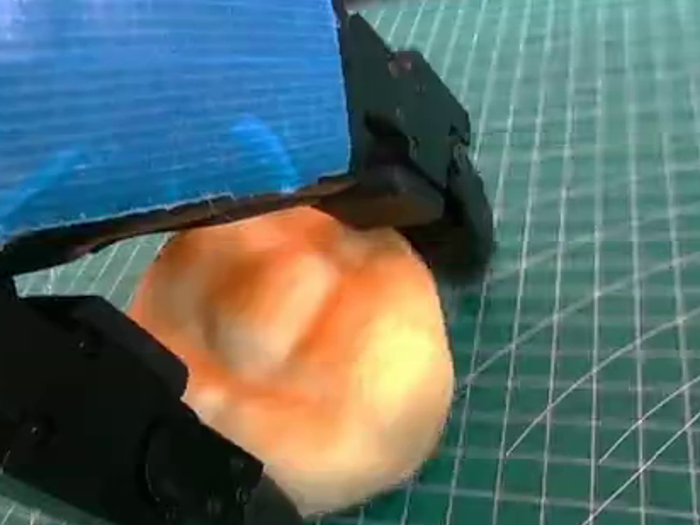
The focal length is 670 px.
Prompt: How far back from the lens is the surface at (267, 311)? Tell me briefly.
Response: Estimated at 13.0 centimeters.

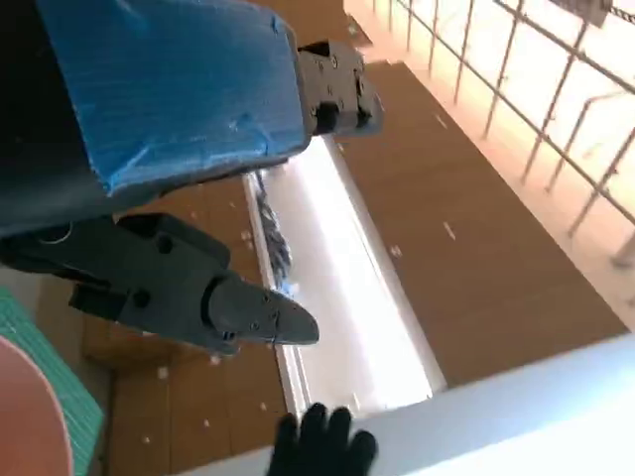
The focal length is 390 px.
Prompt: How far back from the lens is the surface at (72, 419)? Tell me briefly.
Response: Estimated at 46.1 centimeters.

